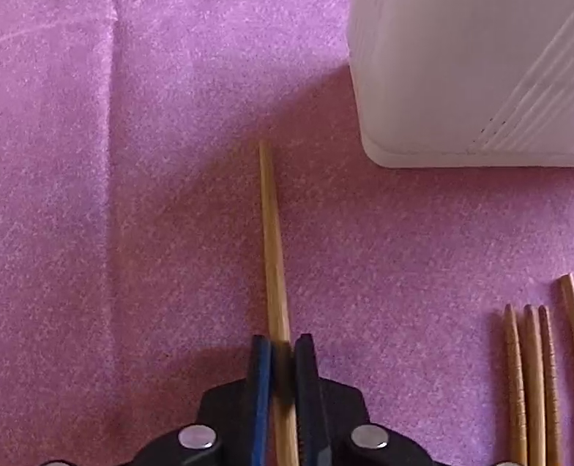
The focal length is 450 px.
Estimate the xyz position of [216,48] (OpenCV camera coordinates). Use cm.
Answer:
(-2.7, -7.1, 16.1)

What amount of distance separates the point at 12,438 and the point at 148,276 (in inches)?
2.95

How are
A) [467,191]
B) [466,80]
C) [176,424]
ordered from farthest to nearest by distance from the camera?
[467,191] > [176,424] > [466,80]

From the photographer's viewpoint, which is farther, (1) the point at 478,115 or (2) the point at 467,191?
(2) the point at 467,191

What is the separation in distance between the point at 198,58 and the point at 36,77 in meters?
0.071

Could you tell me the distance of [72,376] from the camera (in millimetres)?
125

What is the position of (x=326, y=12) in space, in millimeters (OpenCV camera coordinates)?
(16, -89, 167)

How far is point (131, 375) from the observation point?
126 millimetres

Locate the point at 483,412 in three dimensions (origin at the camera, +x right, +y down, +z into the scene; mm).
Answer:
(61, 56, 123)

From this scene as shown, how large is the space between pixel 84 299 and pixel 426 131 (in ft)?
0.377

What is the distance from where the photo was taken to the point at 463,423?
0.122 meters

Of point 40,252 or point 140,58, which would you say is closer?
point 40,252

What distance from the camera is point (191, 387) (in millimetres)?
125

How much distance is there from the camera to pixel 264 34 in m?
0.163

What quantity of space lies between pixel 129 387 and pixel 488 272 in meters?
0.119

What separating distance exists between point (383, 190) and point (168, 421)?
9.9 centimetres

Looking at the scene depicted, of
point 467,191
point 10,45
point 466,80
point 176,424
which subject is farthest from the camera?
point 10,45

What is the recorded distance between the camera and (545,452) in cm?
11.8

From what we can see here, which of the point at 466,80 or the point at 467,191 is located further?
the point at 467,191

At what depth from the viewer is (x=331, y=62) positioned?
159 mm

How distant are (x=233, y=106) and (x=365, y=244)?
6.6 centimetres

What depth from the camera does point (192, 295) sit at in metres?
0.133

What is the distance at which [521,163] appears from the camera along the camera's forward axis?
0.140 meters
